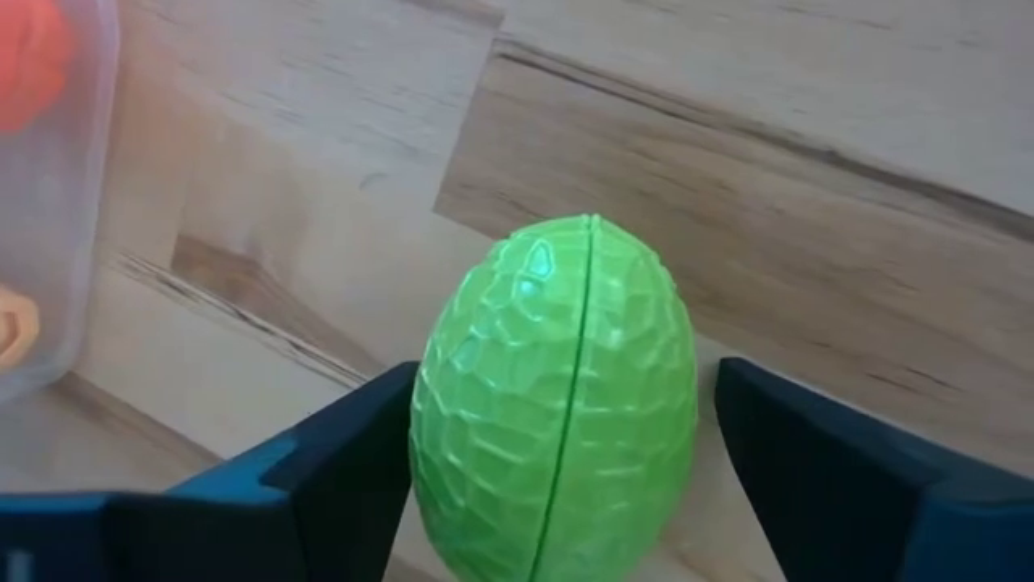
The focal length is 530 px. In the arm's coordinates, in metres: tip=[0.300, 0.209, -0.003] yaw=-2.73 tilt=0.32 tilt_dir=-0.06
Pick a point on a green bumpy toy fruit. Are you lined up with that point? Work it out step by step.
Green bumpy toy fruit: pixel (556, 396)
Where the gripper would land: (573, 381)
Offset right in the image ≈ 0.004 m
Offset up in the image ≈ 0.011 m (measured in the arm's xy plane; from this camera angle, the point appears below the landing spot)
Image right, in the arm's axes = (cos(yaw), sin(yaw)) = (cos(-2.73), sin(-2.73)) = (-0.916, -0.400)
Image up, in the arm's axes = (-sin(yaw), cos(yaw)) = (0.400, -0.916)
Move = offset right × image right + offset up × image up = 0.004 × (-0.916, -0.400) + 0.011 × (0.400, -0.916) = (0.001, -0.012) m
Goal = tip + move = (0.300, 0.209) + (0.001, -0.012) = (0.301, 0.197) m
Distance to move = √(0.001² + (-0.012)²) = 0.012 m
Lined up (within 0.02 m)? 0.012 < 0.02, so yes
